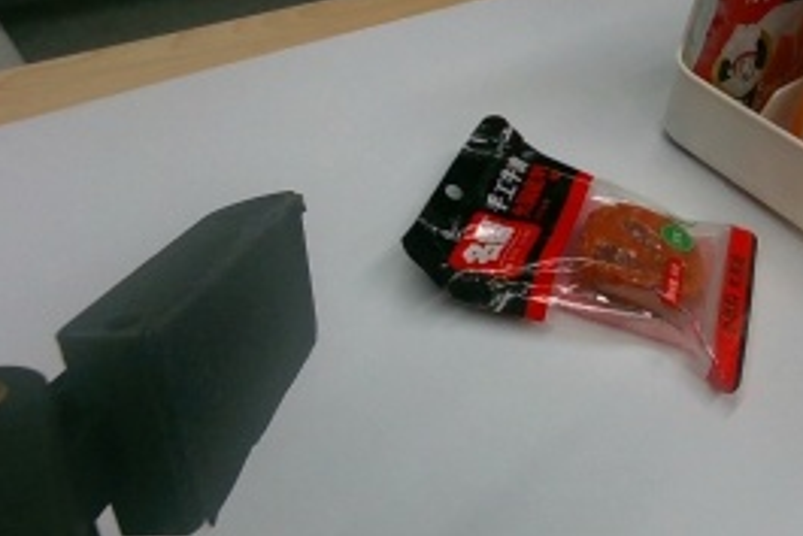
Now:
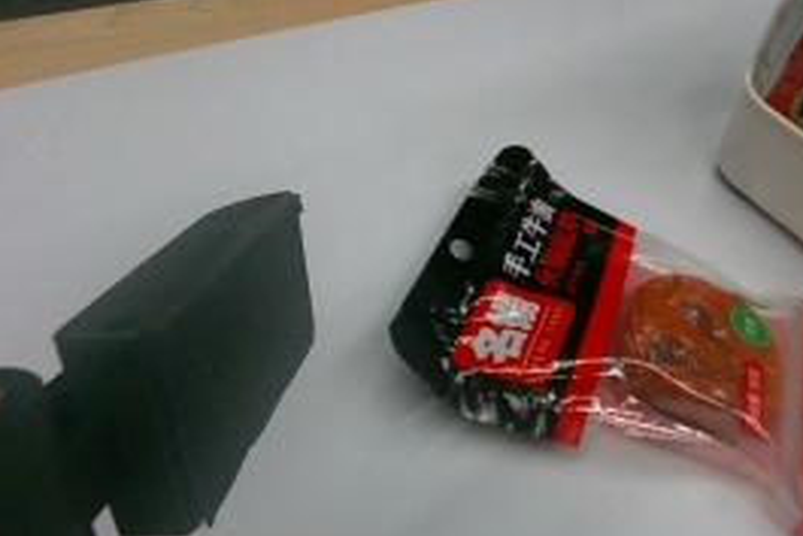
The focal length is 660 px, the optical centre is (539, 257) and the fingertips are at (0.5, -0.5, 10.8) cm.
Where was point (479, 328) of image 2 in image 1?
[468, 243]
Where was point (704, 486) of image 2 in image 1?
[642, 352]
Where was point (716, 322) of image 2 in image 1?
[649, 234]
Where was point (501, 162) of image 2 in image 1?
[483, 128]
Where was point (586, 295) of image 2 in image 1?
[549, 220]
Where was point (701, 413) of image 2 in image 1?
[634, 293]
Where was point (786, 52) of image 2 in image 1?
[704, 31]
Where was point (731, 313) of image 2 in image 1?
[662, 228]
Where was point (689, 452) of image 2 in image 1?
[630, 327]
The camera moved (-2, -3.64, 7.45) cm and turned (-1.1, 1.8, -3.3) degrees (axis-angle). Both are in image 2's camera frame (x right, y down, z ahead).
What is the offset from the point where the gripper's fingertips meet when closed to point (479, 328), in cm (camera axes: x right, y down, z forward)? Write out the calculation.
Match in image 1: (468, 243)
Lens distortion: small
Corrected for the turn = (468, 243) rotated by (1.1, -1.8, 3.3) degrees = (448, 226)
Parallax in y = 226 - 328 = -102 px
Pixels from centre = 226 - 257 = -31 px
Depth = (focal length * move down - pixels from centre * move ahead) / parallax = (660 * (-3.64) - (-31) * 7.45) / (-102) = (-2402.4 - (-230.95)) / (-102) = -2171.45 / (-102) = 21.3 cm
Right of the camera = (x - centre x) * depth / focal length = (479 - 539) * 21.3 / 660 = -1.9 cm
Down from the camera = (y - centre y) * depth / focal length = (328 - 257) * 21.3 / 660 = 2.3 cm
From the fingertips = (right, down, depth) - fingertips = (-1.9, 2.3, 21.3) - (0.5, -0.5, 10.8) = (-2.4, 2.8, 10.5) cm
Is that point where the fingertips would close? no
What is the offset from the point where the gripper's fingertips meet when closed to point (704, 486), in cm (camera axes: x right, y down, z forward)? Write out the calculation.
Match in image 1: (642, 352)
Lens distortion: small
Corrected for the turn = (642, 352) rotated by (1.1, -1.8, 3.3) degrees = (615, 344)
Parallax in y = 344 - 486 = -142 px
Pixels from centre = 344 - 257 = 87 px
Depth = (focal length * move down - pixels from centre * move ahead) / parallax = (660 * (-3.64) - 87 * 7.45) / (-142) = (-2402.4 - 648.15) / (-142) = -3050.55 / (-142) = 21.5 cm
Right of the camera = (x - centre x) * depth / focal length = (704 - 539) * 21.5 / 660 = 5.4 cm
Down from the camera = (y - centre y) * depth / focal length = (486 - 257) * 21.5 / 660 = 7.5 cm
From the fingertips = (right, down, depth) - fingertips = (5.4, 7.5, 21.5) - (0.5, -0.5, 10.8) = (4.9, 8.0, 10.7) cm
Is that point where the fingertips would close? no
